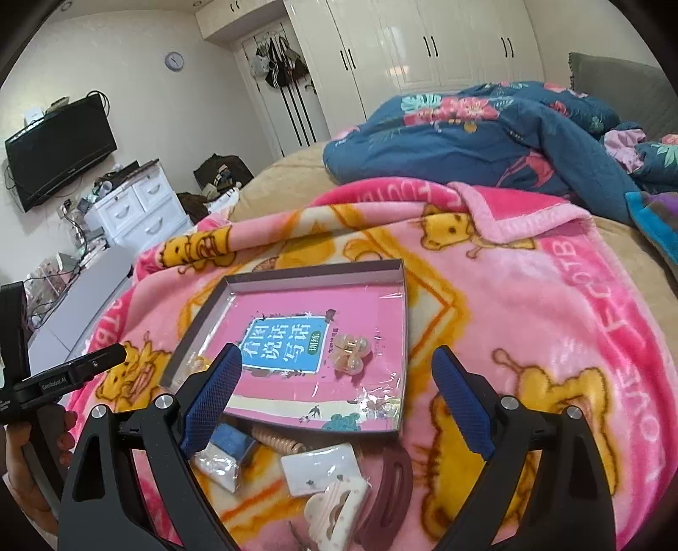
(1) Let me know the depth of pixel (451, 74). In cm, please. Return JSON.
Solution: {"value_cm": 166.9}
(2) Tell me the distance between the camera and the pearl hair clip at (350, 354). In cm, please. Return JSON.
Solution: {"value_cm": 26.1}
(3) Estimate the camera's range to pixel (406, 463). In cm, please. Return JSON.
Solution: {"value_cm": 17.4}
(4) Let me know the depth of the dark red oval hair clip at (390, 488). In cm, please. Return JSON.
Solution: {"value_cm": 15.3}
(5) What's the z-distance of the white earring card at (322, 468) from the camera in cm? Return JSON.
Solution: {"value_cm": 17.8}
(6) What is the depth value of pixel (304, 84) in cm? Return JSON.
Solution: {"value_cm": 243.4}
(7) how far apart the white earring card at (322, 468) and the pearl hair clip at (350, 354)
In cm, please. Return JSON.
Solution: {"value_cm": 12.0}
